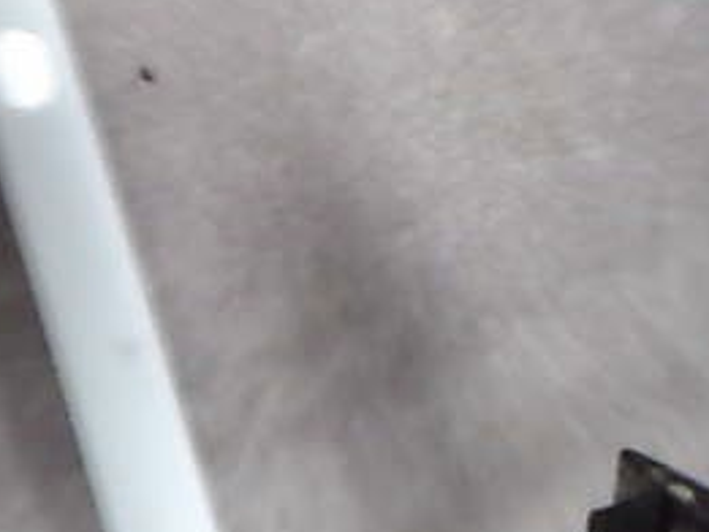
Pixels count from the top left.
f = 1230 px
distance camera to the handle at column 80, row 278 (mm): 209
lens-to-surface at column 666, row 204 distance (mm): 266
the surface at column 433, row 199 camera depth (mm): 253
the surface at column 101, row 419 depth value (mm): 208
the surface at column 425, row 183 depth from viewpoint (mm): 254
